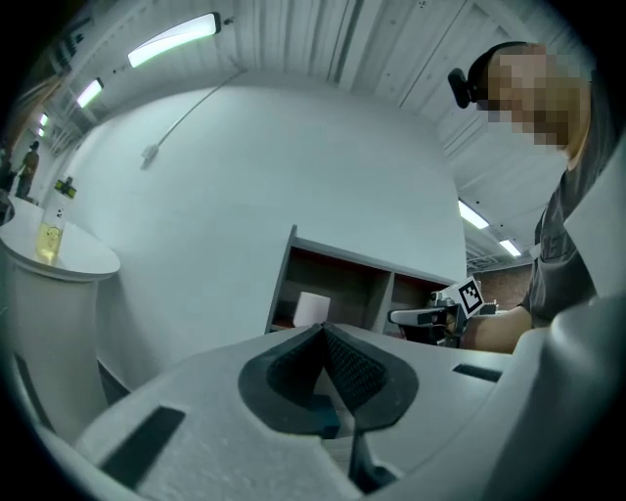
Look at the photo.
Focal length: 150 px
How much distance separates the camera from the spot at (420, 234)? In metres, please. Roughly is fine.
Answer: 0.62 metres
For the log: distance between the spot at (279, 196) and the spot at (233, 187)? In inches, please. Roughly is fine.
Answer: 8 inches
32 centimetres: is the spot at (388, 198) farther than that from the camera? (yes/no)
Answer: yes
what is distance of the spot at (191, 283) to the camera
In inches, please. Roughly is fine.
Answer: 17 inches
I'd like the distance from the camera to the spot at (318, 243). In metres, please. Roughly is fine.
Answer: 0.51 metres
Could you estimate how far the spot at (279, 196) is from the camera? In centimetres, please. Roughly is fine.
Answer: 56 centimetres
